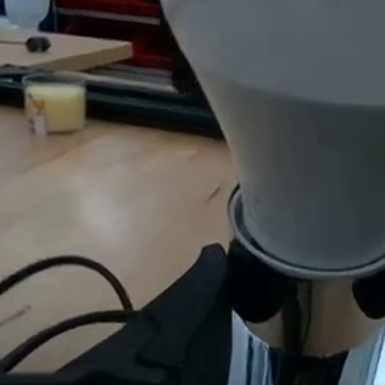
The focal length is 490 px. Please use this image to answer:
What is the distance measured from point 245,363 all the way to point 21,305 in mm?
149

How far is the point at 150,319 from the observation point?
0.075 metres

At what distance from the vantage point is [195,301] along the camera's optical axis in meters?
0.081

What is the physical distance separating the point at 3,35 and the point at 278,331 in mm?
889

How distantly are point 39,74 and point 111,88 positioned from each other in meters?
0.069

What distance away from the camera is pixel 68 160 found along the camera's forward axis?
14.86 inches

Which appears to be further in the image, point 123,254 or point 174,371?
point 123,254

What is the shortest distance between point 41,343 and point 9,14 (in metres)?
2.208

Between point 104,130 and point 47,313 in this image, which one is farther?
point 104,130

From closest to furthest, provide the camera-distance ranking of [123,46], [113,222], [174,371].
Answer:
[174,371]
[113,222]
[123,46]

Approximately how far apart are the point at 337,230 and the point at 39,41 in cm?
76.2

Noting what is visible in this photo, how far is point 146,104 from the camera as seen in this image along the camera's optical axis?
1.486 ft

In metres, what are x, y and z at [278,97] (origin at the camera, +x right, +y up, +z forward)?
(0.012, 0.013, 0.065)

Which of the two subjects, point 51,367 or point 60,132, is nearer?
point 51,367

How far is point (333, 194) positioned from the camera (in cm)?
7.4

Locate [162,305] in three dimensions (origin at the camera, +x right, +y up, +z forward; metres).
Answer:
(-0.005, -0.018, 0.080)

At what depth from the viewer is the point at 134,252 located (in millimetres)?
262

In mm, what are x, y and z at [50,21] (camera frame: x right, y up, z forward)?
(-664, 815, 2459)

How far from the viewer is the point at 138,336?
7.1 centimetres

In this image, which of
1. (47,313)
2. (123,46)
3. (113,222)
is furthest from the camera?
(123,46)

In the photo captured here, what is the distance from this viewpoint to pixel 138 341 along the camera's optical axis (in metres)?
0.068

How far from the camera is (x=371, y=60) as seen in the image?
6.0cm
